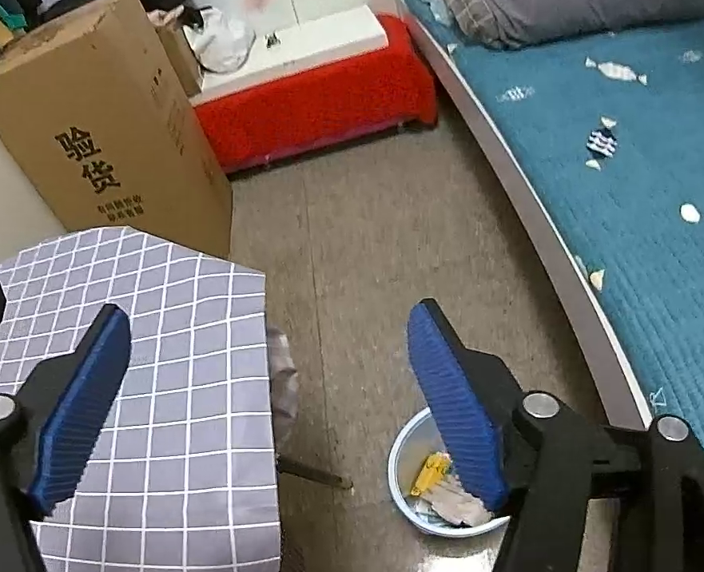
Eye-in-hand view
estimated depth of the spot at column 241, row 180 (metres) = 1.75
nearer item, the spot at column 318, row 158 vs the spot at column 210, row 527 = spot at column 210, row 527
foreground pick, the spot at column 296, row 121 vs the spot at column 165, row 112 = spot at column 165, row 112
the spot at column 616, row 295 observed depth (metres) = 0.68
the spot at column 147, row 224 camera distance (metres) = 1.36
